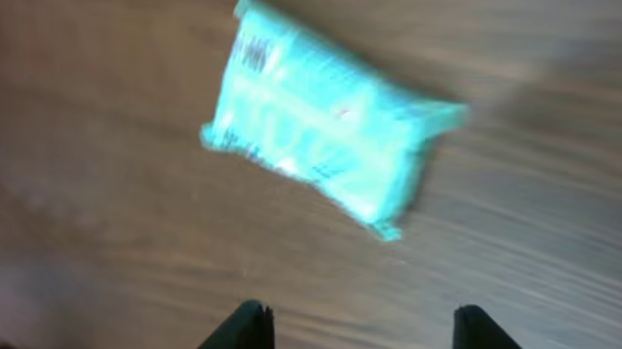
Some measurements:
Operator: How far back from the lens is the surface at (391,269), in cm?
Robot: 24.7
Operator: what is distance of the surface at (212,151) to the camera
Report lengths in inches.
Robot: 11.1
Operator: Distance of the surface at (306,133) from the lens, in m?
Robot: 0.218
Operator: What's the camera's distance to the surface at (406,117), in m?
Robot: 0.199
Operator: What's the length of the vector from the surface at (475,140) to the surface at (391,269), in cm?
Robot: 8.3
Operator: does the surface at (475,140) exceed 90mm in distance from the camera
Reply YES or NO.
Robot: YES
